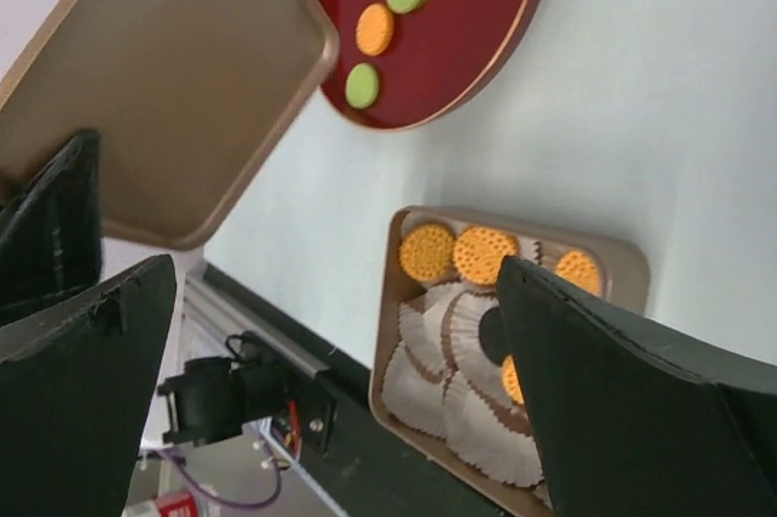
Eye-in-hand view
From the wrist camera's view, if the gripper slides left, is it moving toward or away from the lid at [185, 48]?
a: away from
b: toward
b

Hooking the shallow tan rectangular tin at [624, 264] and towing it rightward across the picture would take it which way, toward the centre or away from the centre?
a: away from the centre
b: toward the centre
a

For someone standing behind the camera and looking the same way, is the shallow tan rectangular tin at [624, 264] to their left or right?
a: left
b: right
b

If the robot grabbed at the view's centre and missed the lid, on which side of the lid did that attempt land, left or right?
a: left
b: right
b

